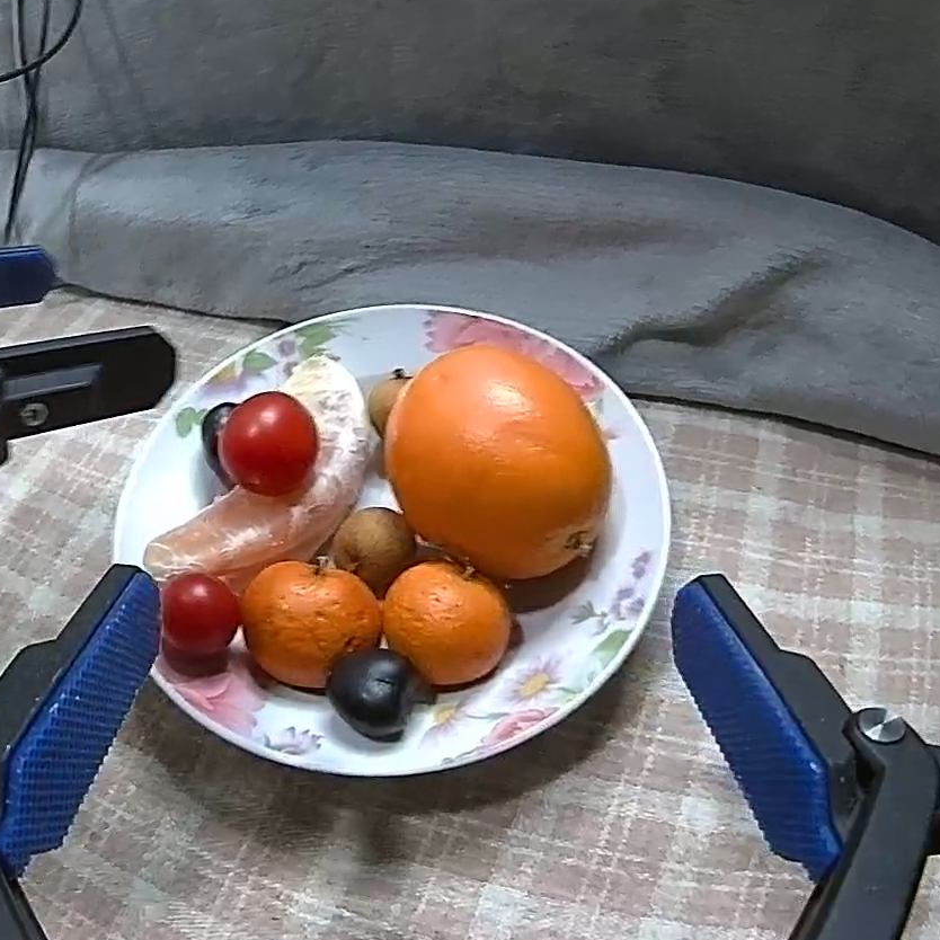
Operator: I'm about to grab the red tomato near (265, 442). How wide is it (cm)?
Robot: 3.1 centimeters
Operator: What is the Euclidean distance between the red tomato near (265, 442) and the floral white plate near (590, 620) (cm)?
Robot: 11.1 centimeters
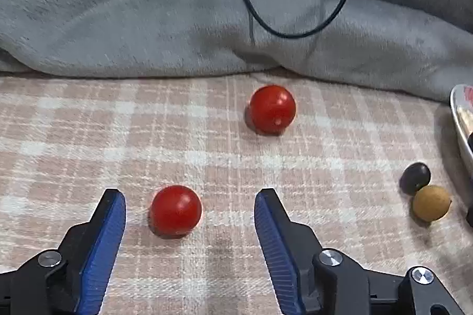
Operator: I'm about to grab the small red tomato near (270, 104). How wide is it (cm)?
Robot: 3.2 centimeters
